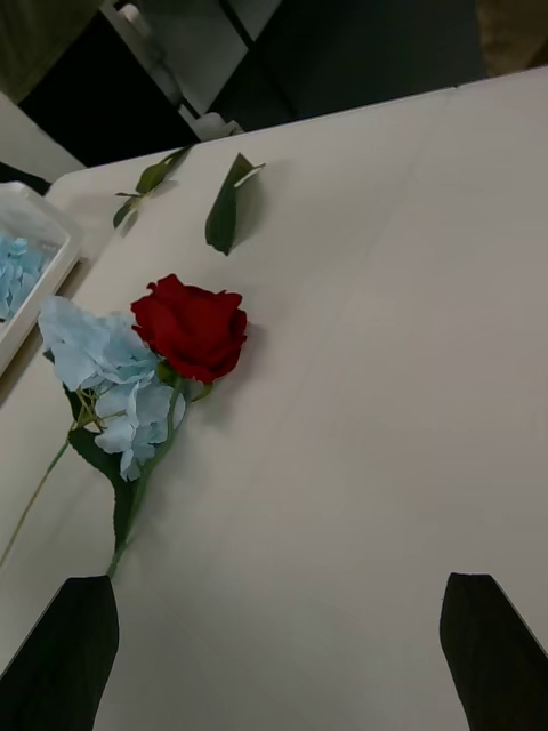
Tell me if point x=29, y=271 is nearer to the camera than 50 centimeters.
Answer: No.
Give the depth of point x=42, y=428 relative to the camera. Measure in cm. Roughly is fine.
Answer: 49
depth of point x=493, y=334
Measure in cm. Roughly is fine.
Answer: 24
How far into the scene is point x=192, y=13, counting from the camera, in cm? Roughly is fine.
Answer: 231
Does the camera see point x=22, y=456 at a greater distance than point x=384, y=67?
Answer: No.
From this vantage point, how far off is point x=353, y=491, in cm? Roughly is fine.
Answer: 25
